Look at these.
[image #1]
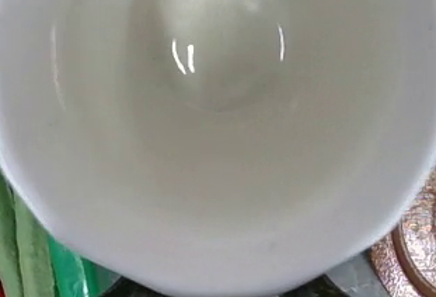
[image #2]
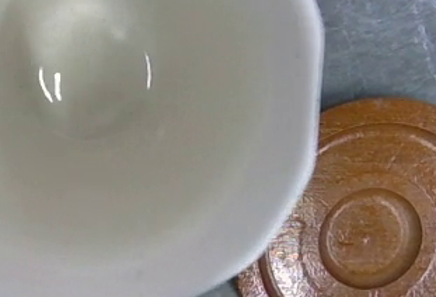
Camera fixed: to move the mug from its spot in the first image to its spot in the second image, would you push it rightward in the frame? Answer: no
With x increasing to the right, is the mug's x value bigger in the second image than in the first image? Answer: no
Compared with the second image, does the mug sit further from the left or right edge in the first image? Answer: left
